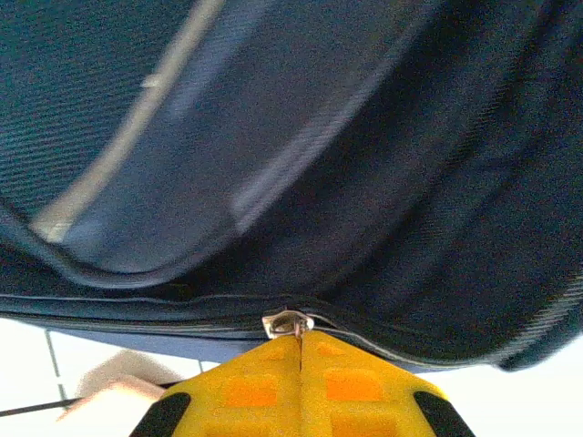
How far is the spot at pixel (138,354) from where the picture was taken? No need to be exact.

About 0.22 metres from the camera.

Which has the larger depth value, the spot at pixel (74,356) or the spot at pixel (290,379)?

I'd go with the spot at pixel (74,356).

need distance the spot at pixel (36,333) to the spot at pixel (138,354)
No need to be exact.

Best guess: 0.07 metres.

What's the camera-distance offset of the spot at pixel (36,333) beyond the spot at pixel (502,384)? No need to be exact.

Close to 0.05 metres.

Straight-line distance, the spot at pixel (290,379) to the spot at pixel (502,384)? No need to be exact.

roughly 0.16 metres

